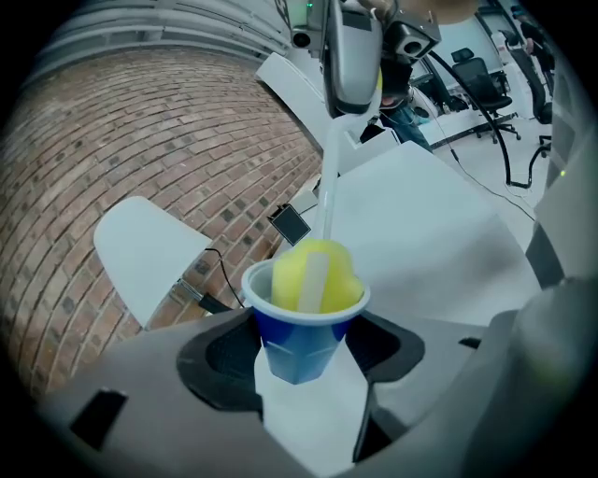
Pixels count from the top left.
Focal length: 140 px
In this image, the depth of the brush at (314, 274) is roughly 6.2 centimeters.
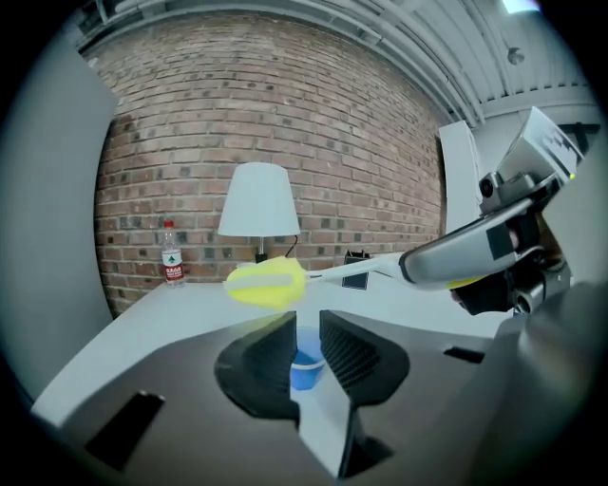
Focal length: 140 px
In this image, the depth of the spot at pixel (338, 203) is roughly 60.5 centimeters.
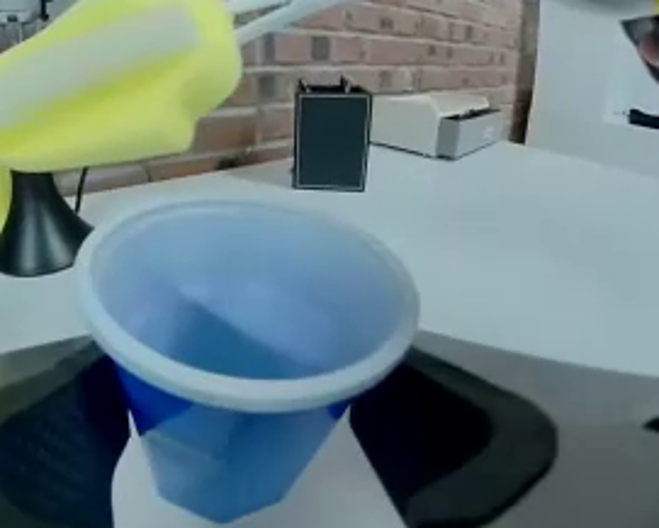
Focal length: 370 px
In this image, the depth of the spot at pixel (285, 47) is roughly 48.1 centimeters.
